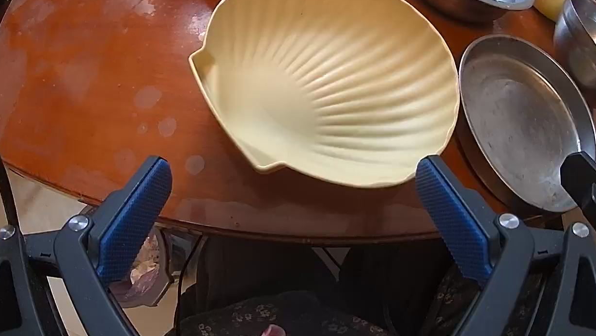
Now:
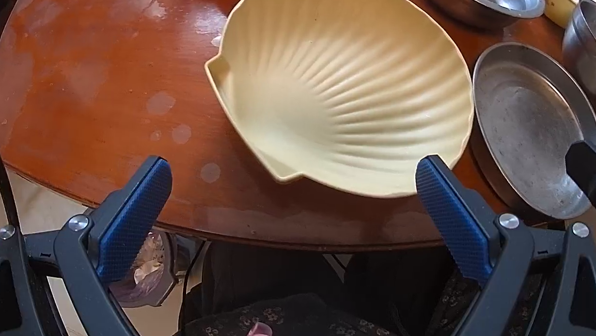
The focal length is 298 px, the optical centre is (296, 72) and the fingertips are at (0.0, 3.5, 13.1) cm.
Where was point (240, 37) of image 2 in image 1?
[225, 30]
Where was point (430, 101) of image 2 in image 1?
[416, 93]
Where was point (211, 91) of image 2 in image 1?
[195, 84]
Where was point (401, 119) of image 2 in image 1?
[386, 111]
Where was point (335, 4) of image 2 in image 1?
out of view
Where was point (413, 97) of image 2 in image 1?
[399, 90]
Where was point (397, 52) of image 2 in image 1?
[384, 45]
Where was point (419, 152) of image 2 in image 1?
[405, 144]
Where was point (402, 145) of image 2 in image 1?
[387, 137]
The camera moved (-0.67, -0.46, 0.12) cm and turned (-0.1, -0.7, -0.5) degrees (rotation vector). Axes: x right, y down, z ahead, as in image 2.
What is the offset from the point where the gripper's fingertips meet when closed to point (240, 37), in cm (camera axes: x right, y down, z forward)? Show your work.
Same point in image 1: (225, 30)
Lens distortion: small
Without the rotation = (225, 30) rotated by (0.1, 0.7, 0.5) degrees = (229, 29)
Disparity in x = 229 - 240 = -11 px
Pixels from centre = 229 - 296 = -67 px
Depth = (focal length * move right - pixels from centre * move ahead) / disparity = (298 * (-0.67) - (-67) * 0.12) / (-11) = (-199.66 - (-8.04)) / (-11) = -191.62 / (-11) = 17.4 cm
Right of the camera = (x - centre x) * depth / focal length = (240 - 296) * 17.4 / 298 = -3.3 cm
Down from the camera = (y - centre y) * depth / focal length = (37 - 72) * 17.4 / 298 = -2.0 cm
Offset = (right, down, depth) - fingertips = (-3.3, -2.0, 17.4) - (0.0, 3.5, 13.1) = (-3.3, -5.5, 4.3) cm
If I closed now, would that point be between the fingertips? no
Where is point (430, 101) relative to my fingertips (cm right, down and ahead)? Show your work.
Same point in image 1: (416, 93)
Lens distortion: too large to triangulate
Estimated depth: about 16.1 cm
Right of the camera: about 7.8 cm
Down from the camera: about 1.7 cm
Offset = (right, down, depth) - fingertips = (7.8, 1.7, 16.1) - (0.0, 3.5, 13.1) = (7.8, -1.8, 3.0) cm
If I closed now, would that point be between the fingertips? no
